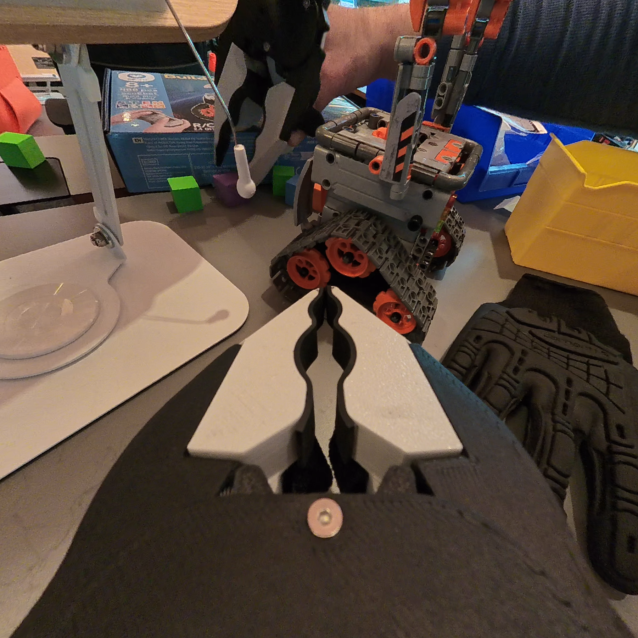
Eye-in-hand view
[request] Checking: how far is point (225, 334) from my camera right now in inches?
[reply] 8.2
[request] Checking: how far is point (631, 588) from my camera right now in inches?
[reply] 5.0
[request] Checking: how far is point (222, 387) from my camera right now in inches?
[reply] 3.1
